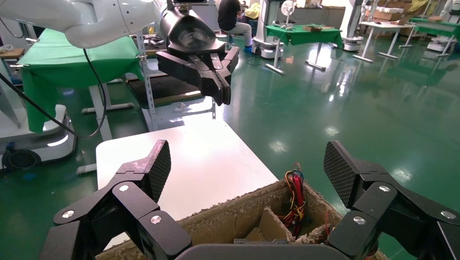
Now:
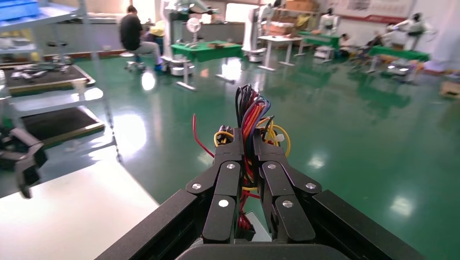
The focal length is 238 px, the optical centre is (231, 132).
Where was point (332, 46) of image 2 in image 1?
[454, 37]
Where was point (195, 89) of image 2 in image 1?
[283, 73]
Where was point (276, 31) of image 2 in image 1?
[380, 18]
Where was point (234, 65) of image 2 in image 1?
[325, 52]
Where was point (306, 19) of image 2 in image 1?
[423, 3]
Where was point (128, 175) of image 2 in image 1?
[237, 135]
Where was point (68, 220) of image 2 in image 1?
[191, 161]
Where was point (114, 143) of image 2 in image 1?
[213, 110]
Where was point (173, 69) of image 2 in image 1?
[264, 50]
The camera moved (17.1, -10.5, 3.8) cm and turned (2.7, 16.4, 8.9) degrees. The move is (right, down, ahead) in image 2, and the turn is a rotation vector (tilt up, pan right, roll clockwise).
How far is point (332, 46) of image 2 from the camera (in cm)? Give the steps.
Same point in image 1: (454, 37)
Lens distortion: small
Without the rotation = (454, 37) rotated by (-2.7, -16.4, -8.9) degrees = (336, 43)
Parallax in x = 336 - 332 = 4 px, too small to triangulate
Estimated depth ≈ 651.3 cm
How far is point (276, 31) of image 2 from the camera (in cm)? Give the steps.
Same point in image 1: (380, 18)
Lens distortion: small
Without the rotation = (380, 18) rotated by (-2.7, -16.4, -8.9) degrees = (281, 29)
Parallax in x = 281 - 276 = 5 px, too small to triangulate
Estimated depth ≈ 635.8 cm
